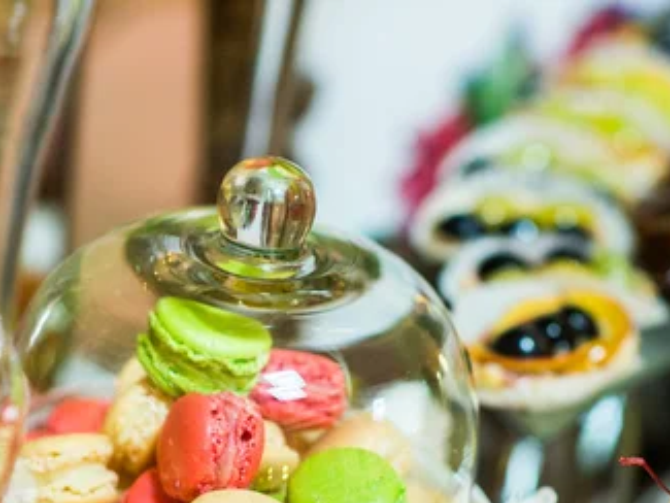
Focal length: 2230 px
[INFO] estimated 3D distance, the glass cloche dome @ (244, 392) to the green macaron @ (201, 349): 2.3 cm
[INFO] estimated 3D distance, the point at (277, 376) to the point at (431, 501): 8.0 cm
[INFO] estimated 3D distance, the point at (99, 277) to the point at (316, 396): 9.9 cm
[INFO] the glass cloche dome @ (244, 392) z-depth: 78.9 cm
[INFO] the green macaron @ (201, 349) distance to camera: 78.1 cm
